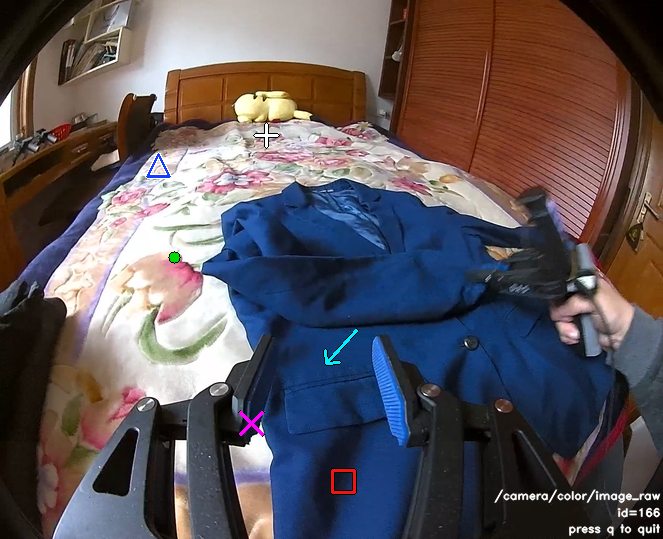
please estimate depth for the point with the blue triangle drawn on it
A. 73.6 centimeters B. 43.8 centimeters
A.
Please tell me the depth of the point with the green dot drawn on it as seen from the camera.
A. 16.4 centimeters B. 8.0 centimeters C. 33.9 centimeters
C.
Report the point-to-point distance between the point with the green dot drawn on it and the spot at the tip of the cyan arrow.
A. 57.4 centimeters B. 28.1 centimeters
B.
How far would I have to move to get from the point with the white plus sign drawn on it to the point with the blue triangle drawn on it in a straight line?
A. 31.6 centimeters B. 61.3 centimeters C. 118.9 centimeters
B.
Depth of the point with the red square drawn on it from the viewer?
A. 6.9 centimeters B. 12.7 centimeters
B.
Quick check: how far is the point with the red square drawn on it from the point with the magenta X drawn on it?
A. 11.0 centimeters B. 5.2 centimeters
A.
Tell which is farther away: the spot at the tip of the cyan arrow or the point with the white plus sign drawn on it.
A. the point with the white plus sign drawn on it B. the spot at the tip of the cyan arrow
A.
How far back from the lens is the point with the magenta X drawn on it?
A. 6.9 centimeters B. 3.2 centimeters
A.
